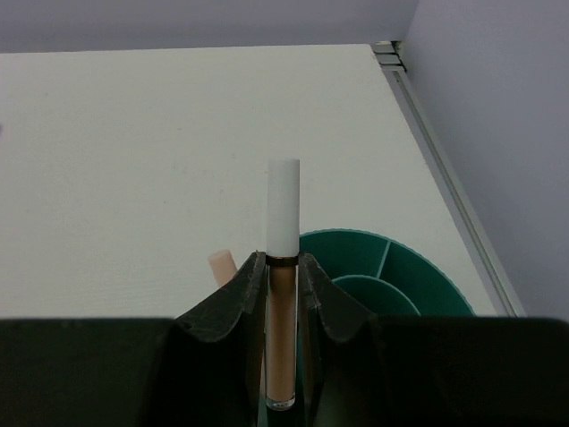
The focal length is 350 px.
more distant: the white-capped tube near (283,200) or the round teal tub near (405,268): the round teal tub
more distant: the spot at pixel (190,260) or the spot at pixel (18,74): the spot at pixel (18,74)
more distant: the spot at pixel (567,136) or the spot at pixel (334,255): the spot at pixel (567,136)
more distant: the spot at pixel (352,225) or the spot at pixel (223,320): the spot at pixel (352,225)
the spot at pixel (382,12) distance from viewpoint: 51.9 cm
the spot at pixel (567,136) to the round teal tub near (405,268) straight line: 20.3 cm
